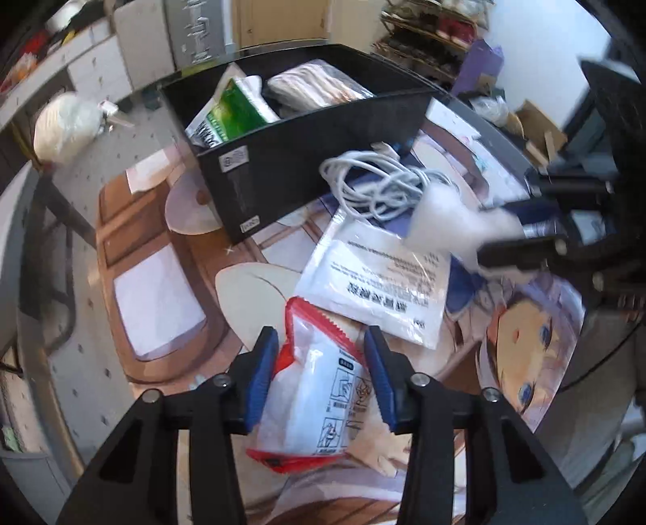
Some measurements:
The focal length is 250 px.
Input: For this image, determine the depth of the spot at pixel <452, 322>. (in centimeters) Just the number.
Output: 14.0
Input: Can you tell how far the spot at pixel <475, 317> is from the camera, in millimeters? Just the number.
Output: 142
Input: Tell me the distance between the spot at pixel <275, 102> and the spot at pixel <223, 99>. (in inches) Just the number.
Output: 2.7
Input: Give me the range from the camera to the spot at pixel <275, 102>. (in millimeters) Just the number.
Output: 181
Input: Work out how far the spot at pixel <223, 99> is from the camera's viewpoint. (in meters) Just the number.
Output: 0.128
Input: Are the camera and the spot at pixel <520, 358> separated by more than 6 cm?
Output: yes
